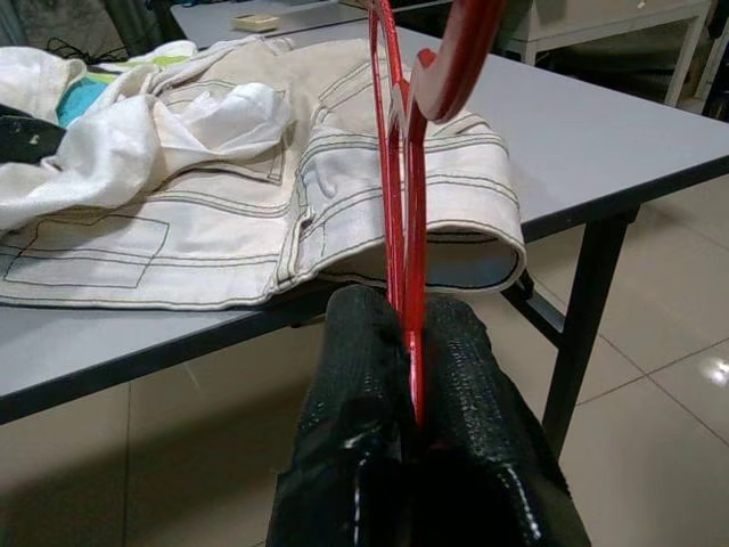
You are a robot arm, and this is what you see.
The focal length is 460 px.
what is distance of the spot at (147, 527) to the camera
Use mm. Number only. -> 822
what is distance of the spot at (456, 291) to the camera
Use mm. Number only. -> 233
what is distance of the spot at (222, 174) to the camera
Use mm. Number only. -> 307
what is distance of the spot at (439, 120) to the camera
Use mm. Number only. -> 61
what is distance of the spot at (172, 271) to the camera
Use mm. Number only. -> 247
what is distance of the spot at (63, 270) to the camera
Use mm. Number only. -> 252
